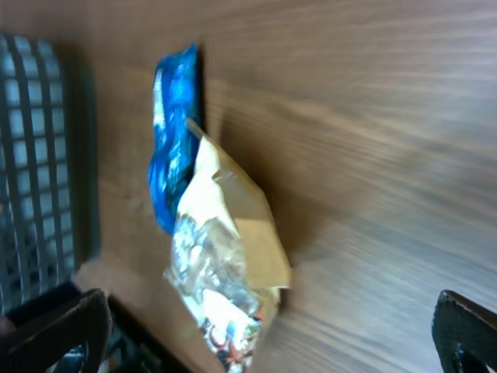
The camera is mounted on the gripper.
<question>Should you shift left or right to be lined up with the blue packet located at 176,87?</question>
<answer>left</answer>
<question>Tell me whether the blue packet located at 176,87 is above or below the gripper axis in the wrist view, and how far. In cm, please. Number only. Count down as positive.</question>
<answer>-2.5</answer>
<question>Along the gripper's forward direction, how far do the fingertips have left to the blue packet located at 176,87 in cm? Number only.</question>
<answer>24.1</answer>
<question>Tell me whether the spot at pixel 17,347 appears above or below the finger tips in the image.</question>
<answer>below</answer>
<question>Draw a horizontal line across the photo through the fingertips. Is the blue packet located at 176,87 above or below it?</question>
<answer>above</answer>
